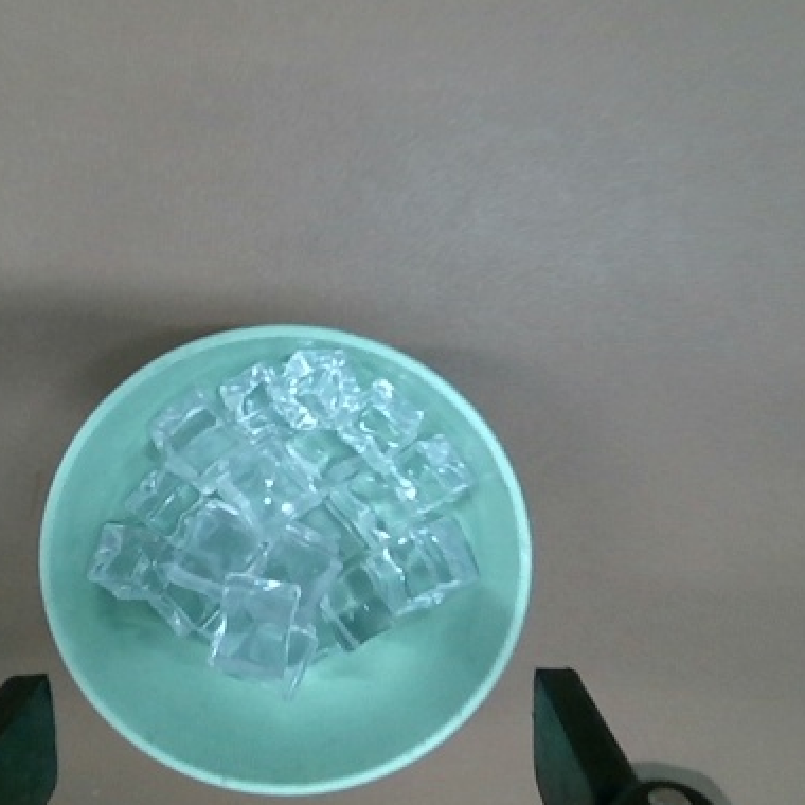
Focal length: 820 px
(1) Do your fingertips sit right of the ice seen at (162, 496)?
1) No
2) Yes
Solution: 2
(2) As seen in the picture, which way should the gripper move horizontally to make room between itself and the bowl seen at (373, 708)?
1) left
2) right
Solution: 1
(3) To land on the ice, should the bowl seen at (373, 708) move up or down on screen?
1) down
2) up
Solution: 2
